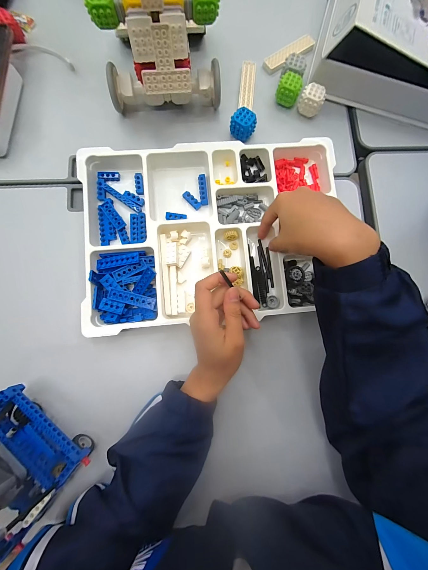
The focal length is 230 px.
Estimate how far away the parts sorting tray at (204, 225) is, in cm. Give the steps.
Edge pixels: (83, 195), (335, 195)
Physical size ~ 37.2 cm
Size in pixels = 335 - 83 = 252 px
Distance from the camera = focal length * physical size / size in pixels = 230 * 37.2 / 252 = 34.0 cm
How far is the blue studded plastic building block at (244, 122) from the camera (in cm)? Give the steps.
Edge pixels: (243, 106), (243, 143)
Physical size ~ 5.8 cm
Size in pixels = 143 - 106 = 37 px
Distance from the camera = focal length * physical size / size in pixels = 230 * 5.8 / 37 = 36.1 cm
